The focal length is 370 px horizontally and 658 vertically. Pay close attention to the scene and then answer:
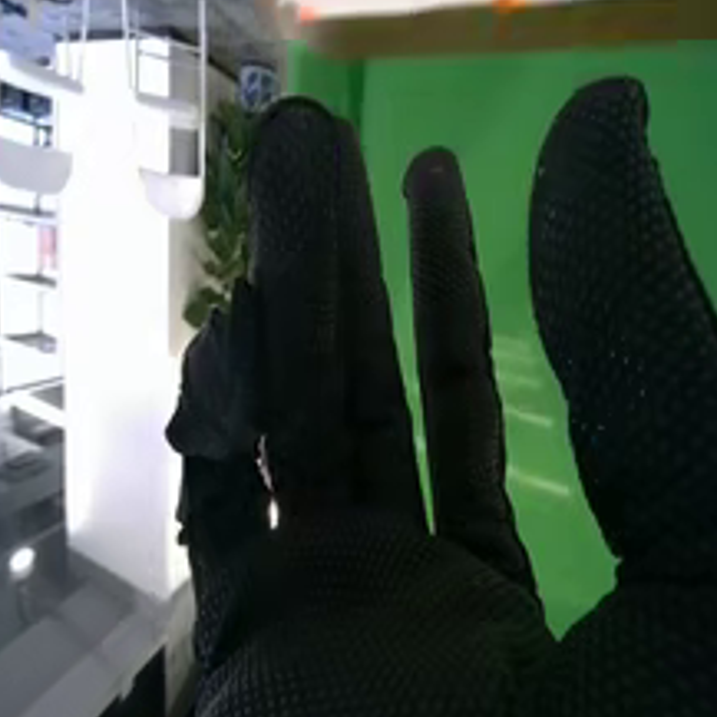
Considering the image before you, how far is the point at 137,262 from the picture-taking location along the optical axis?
107.36 inches

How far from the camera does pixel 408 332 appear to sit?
1.196 meters

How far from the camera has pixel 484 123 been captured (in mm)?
1078

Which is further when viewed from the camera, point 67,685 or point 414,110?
point 67,685

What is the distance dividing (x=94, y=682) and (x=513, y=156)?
3429 mm

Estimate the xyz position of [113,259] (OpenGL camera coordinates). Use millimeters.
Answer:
(-1824, 416, -2785)

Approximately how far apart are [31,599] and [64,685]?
723 millimetres

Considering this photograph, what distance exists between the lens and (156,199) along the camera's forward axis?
8.217 feet

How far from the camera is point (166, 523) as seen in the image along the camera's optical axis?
9.414 feet

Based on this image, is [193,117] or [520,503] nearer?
[520,503]

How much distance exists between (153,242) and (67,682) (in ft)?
6.425

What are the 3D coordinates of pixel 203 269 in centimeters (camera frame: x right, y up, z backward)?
(-117.0, 37.8, -281.8)

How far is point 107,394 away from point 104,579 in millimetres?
952

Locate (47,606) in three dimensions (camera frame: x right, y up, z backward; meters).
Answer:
(-2.598, -1.166, -3.139)

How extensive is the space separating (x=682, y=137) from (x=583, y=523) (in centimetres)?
62.0

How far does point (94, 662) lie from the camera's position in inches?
113.55

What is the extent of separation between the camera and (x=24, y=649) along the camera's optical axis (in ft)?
9.662

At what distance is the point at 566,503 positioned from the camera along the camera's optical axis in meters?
1.084

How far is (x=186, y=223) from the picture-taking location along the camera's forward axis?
2.683m

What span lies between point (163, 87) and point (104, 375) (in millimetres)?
1377

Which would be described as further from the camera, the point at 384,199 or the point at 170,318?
the point at 170,318
